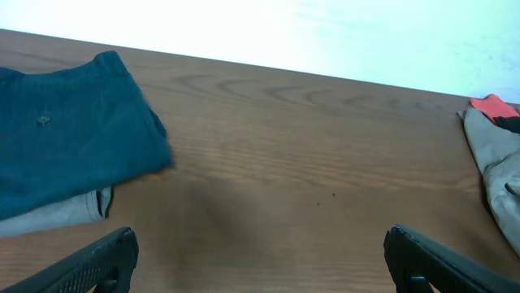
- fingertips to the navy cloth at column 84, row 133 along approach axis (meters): 0.26
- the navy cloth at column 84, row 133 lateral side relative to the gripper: left
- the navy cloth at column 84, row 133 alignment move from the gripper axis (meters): left 0.24 / down 0.07
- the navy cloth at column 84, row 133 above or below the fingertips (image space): above
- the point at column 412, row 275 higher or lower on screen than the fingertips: lower
